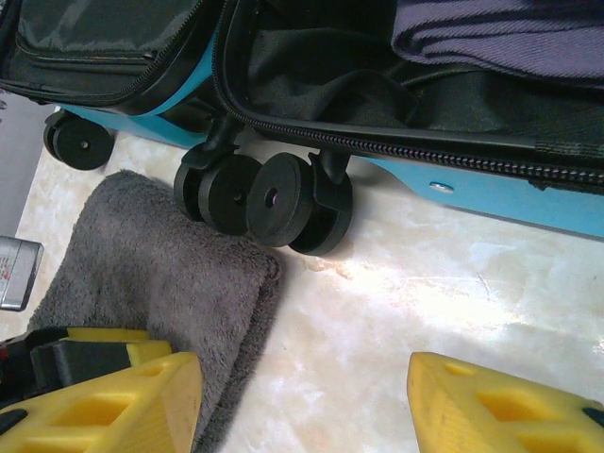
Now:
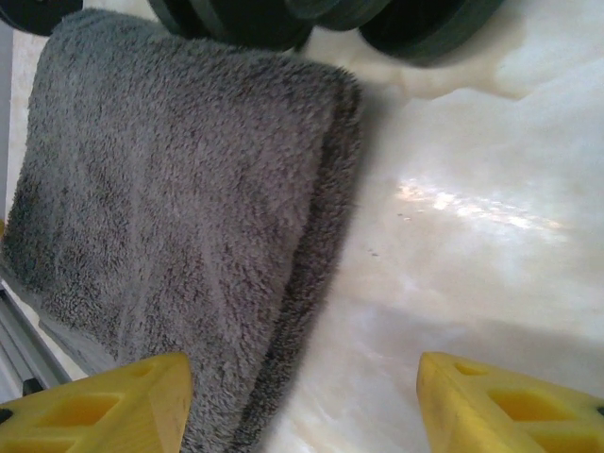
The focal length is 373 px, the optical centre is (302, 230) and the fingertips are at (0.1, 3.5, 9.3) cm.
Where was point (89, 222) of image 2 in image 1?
[120, 315]
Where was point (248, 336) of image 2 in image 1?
[210, 390]
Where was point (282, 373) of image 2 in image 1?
[226, 416]
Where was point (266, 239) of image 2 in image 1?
[226, 336]
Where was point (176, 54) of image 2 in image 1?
[186, 232]
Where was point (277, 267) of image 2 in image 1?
[231, 351]
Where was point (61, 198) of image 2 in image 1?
[95, 296]
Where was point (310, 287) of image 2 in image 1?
[247, 363]
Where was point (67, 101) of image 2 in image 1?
[107, 235]
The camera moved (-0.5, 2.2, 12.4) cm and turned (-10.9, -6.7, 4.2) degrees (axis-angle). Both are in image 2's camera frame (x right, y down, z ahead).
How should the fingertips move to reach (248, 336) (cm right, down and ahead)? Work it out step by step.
In image 1: (210, 390)
Lens distortion: small, but there's too little parallax to triangulate reliably
Depth by eye ~ 14.0 cm
Right of the camera = (x - centre x) * depth / focal length = (248 - 302) * 14.0 / 373 = -2.0 cm
Down from the camera = (y - centre y) * depth / focal length = (336 - 230) * 14.0 / 373 = 4.0 cm
From the fingertips = (right, down, depth) - fingertips = (-2.0, 4.0, 14.0) - (0.1, 3.5, 9.3) = (-2.1, 0.5, 4.7) cm
Between the fingers? no
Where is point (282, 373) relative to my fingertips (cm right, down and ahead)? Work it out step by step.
In image 1: (226, 416)
Lens distortion: small, but there's too little parallax to triangulate reliably
Depth by eye ~ 15.8 cm
Right of the camera = (x - centre x) * depth / focal length = (282 - 302) * 15.8 / 373 = -0.8 cm
Down from the camera = (y - centre y) * depth / focal length = (373 - 230) * 15.8 / 373 = 6.1 cm
From the fingertips = (right, down, depth) - fingertips = (-0.8, 6.1, 15.8) - (0.1, 3.5, 9.3) = (-0.9, 2.6, 6.5) cm
Between the fingers? no
